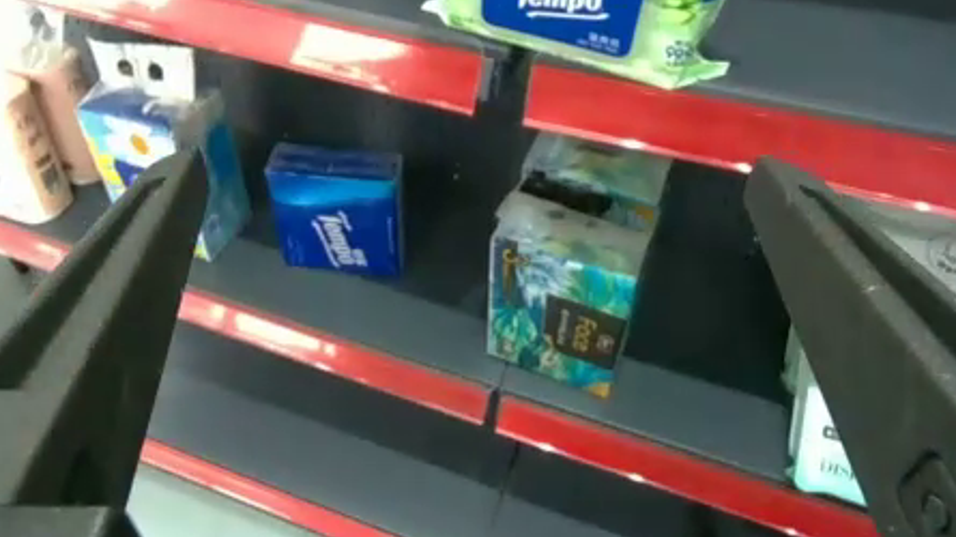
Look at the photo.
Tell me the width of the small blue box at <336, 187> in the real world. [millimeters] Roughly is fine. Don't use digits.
one hundred forty-seven millimetres
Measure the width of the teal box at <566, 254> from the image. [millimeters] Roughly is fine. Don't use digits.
one hundred thirty-one millimetres
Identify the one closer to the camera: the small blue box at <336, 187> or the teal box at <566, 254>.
the teal box
